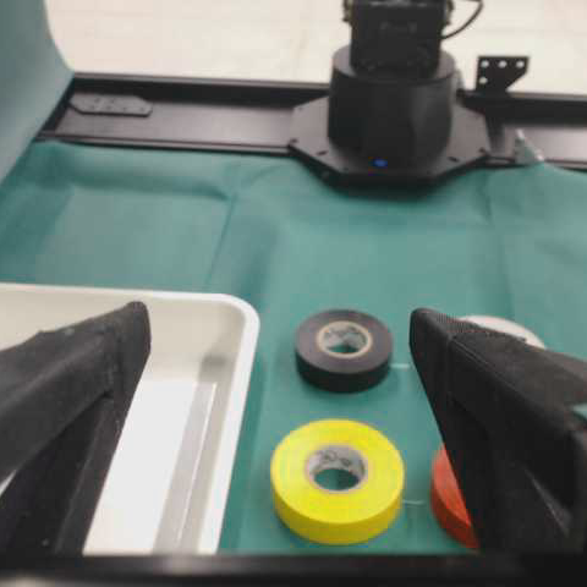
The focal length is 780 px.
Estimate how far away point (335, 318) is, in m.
0.550
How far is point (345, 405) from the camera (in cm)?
50.8
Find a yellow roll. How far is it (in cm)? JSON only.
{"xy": [327, 516], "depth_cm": 41.4}
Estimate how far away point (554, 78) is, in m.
2.818
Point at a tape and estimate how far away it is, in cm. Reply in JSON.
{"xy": [343, 345], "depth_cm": 55.5}
